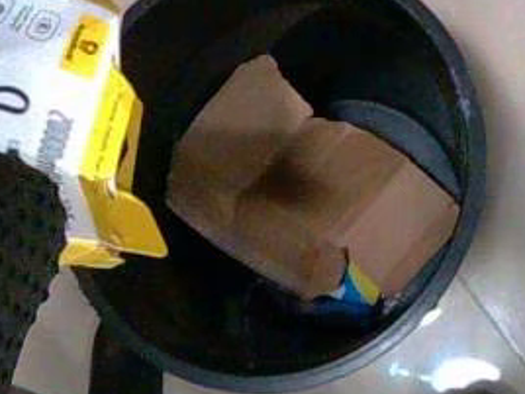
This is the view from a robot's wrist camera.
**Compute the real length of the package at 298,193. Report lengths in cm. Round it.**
20 centimeters

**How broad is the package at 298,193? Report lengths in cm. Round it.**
13 centimeters

